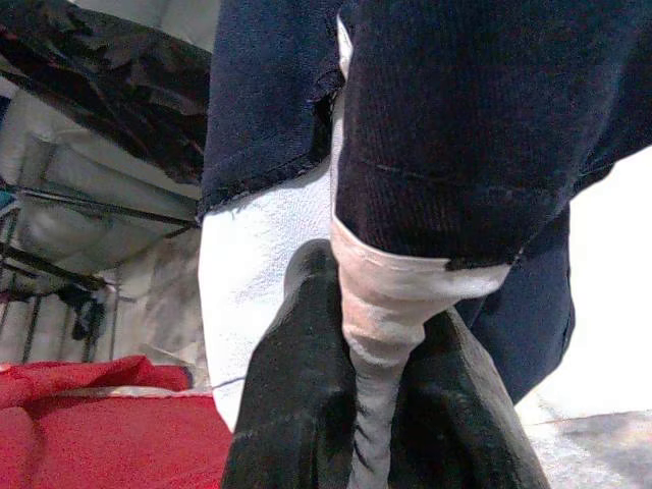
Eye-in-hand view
hey which is further back, point [61, 197] or point [232, 100]
point [61, 197]

For point [287, 181] and point [448, 365], how much farther from the camera is the first (millimeters)? No need to be exact. Number only.
55

Depth order question: does point [623, 326] come after point [242, 74] going away from the camera?
Yes

Camera distance of point [603, 443] (millimeters)? No need to be exact. Number only.
599

